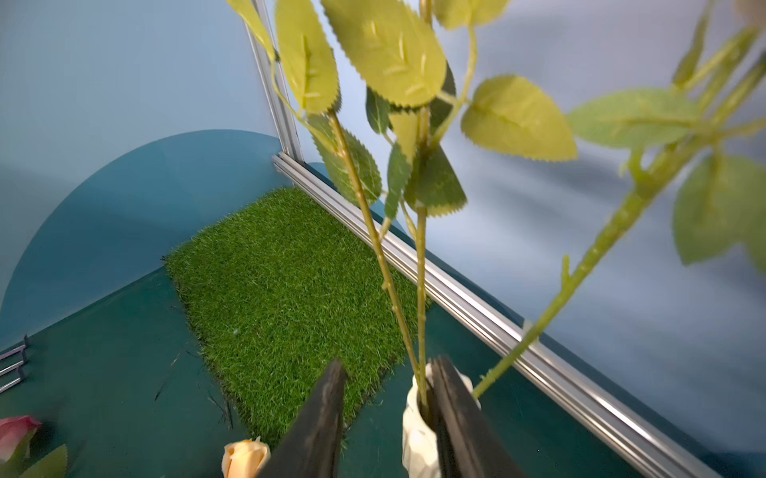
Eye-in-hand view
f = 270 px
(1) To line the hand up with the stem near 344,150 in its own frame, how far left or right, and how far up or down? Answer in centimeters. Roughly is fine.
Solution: 2 centimeters left, 6 centimeters up.
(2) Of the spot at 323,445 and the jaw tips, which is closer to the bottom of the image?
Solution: The spot at 323,445.
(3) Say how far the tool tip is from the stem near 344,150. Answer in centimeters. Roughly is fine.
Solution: Roughly 9 centimeters.
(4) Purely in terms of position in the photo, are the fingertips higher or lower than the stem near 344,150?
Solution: Lower.
